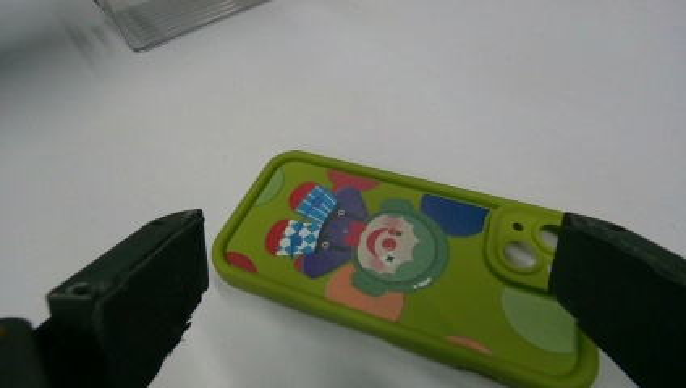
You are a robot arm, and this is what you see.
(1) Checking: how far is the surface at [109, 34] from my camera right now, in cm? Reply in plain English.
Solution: From the viewpoint of this photo, the surface at [109, 34] is 31.9 cm away.
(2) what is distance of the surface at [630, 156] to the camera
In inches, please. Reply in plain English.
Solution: The camera is separated from the surface at [630, 156] by 7.2 in.
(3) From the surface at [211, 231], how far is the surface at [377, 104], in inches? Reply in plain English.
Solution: The 3D distance between the surface at [211, 231] and the surface at [377, 104] comes to 5.0 in.
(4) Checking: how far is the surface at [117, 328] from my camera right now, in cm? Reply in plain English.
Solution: The surface at [117, 328] has a depth from the camera of 5.7 cm.
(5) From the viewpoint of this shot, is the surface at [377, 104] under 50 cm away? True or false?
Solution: True.
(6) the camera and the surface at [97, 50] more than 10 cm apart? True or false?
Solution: True.
